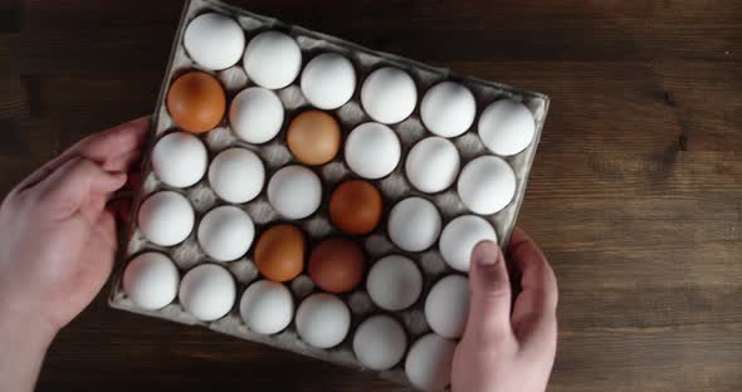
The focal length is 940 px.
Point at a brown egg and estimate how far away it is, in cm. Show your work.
Location: (196, 102)
Edges: (186, 73), (205, 131)
Apparent span = √((205 - 186)² + (131 - 73)²) = 61 px
True span ≈ 4.4 cm
Depth = focal length × true span / apparent span = 940 × 4.4 / 61 = 67.8 cm
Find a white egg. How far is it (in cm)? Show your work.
Location: (448, 307)
Edges: (444, 337), (453, 275)
Apparent span = √((453 - 444)² + (337 - 275)²) = 63 px
True span ≈ 4.5 cm
Depth = focal length × true span / apparent span = 940 × 4.5 / 63 = 67.1 cm
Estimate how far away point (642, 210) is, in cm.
79.6
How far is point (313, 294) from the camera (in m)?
0.696
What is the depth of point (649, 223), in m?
0.796
